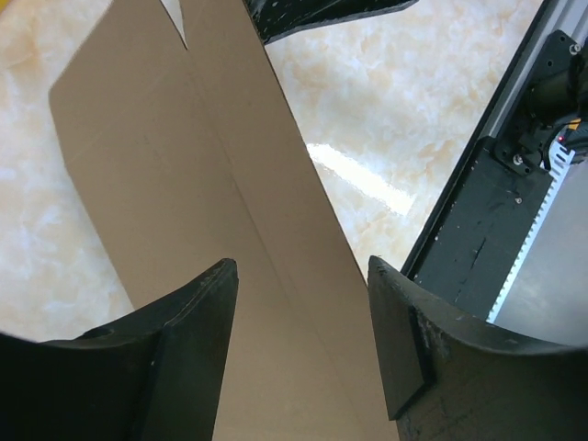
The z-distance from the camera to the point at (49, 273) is 34.8 centimeters.
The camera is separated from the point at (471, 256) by 45.1 centimeters.
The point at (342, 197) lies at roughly 41.5 centimeters from the camera.
